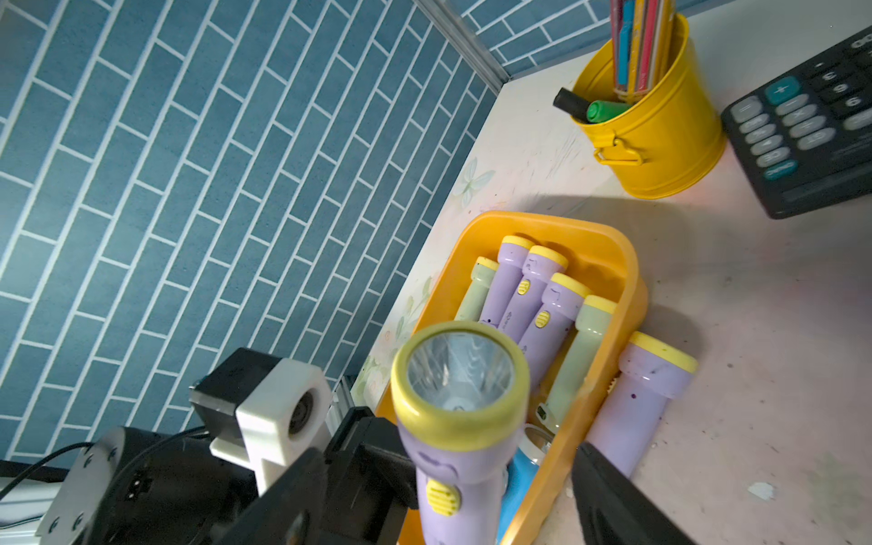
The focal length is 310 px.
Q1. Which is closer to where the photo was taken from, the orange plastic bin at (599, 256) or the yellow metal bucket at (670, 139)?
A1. The closer one is the yellow metal bucket.

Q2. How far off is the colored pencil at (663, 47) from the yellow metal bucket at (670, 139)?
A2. I'd say 6.5 cm.

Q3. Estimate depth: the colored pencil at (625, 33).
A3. 23.7 cm, roughly.

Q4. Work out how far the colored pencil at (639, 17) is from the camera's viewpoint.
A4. Approximately 22.8 cm.

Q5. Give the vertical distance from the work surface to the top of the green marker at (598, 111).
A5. Its top is 13.1 cm up.

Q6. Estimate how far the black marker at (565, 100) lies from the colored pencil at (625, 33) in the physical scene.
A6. Close to 5.6 cm.

